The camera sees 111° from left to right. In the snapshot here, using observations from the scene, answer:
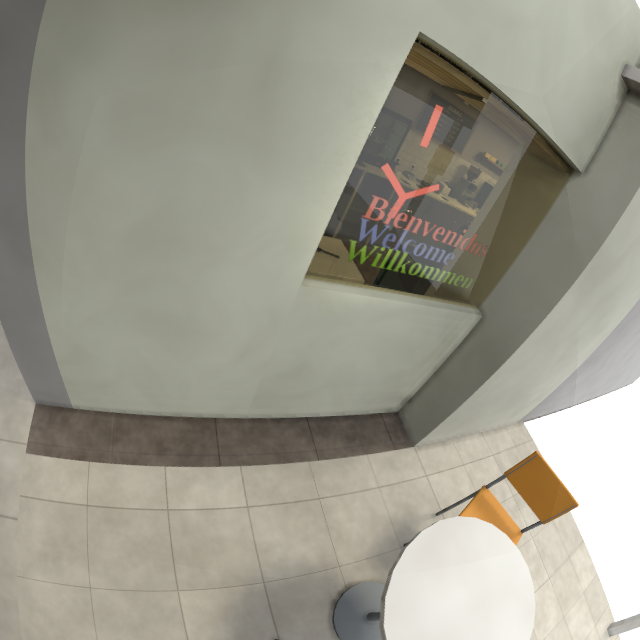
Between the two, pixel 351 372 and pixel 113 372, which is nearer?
pixel 113 372

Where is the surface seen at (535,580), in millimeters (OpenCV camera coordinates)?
(1558, 1883, 1483)

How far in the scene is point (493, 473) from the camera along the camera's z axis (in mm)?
2162

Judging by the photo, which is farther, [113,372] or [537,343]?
[537,343]

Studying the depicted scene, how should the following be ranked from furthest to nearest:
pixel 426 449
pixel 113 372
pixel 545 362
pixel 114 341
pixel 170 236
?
pixel 426 449 → pixel 545 362 → pixel 113 372 → pixel 114 341 → pixel 170 236

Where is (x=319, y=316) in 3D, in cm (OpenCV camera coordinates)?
(-0.2, -1.5, 137.8)

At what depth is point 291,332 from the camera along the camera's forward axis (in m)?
1.40

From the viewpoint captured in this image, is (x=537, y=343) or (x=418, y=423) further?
(x=418, y=423)

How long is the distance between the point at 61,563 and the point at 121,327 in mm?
1123

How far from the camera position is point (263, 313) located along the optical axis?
128.2cm

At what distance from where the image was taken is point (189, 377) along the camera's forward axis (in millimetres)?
1441

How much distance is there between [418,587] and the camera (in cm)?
74.7

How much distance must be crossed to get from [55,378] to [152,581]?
103.3 cm

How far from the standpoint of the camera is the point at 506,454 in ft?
7.77

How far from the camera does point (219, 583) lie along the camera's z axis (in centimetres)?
109.4

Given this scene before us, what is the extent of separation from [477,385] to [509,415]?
1.09 m

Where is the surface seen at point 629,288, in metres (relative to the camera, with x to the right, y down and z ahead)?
(2.083, -0.212, 1.518)

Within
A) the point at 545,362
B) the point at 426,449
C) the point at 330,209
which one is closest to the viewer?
the point at 330,209

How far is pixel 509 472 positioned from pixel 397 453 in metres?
0.81

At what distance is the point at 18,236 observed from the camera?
2.407 feet

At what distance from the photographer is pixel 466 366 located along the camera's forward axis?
179.6 centimetres

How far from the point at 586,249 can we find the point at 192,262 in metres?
1.67

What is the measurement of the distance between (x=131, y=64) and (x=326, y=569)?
2087 mm
